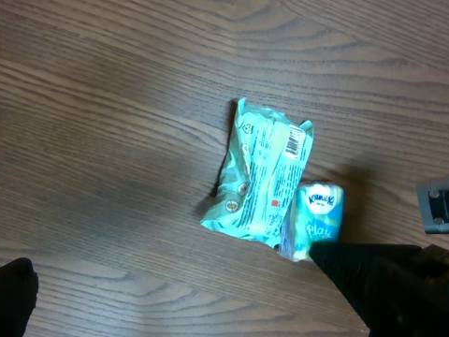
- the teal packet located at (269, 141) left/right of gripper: Right
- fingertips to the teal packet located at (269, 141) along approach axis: 18.2 cm
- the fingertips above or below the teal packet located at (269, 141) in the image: Below
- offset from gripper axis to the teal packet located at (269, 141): Right 7.4 cm; down 2.4 cm
